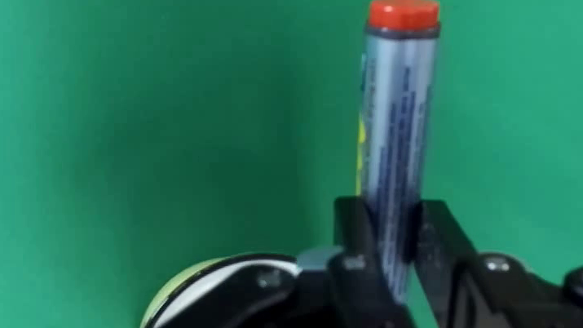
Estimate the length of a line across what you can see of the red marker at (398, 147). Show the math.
True size ≈ 1.7 cm
Opposite edges: (359, 143), (423, 151)
Size in the image = √((423 − 359)² + (151 − 143)²) = 64 px
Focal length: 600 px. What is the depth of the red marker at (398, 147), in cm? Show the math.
Distance = focal length × true size ÷ size in the image = 600 × 1.7 ÷ 64 = 15.9 cm
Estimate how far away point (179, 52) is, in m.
0.31
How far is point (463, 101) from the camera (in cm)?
34.7
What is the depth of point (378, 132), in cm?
15.5
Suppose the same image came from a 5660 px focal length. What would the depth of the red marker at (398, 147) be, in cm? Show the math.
Distance = focal length × true size ÷ size in the image = 5660 × 1.7 ÷ 64 = 150.3 cm
